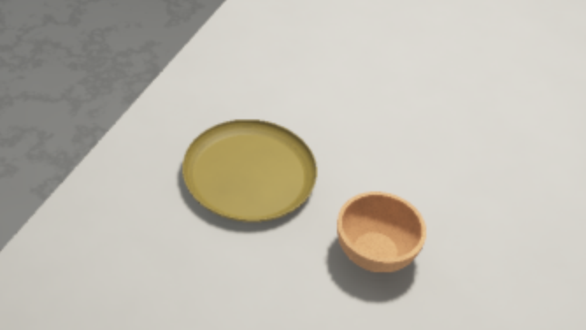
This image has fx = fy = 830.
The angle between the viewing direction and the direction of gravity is 42 degrees.
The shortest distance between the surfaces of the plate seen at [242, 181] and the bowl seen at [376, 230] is 2 in.
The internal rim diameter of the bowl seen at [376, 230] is 3 in.
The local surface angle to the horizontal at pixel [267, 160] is 0 degrees.
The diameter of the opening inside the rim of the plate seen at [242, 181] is 6 in.
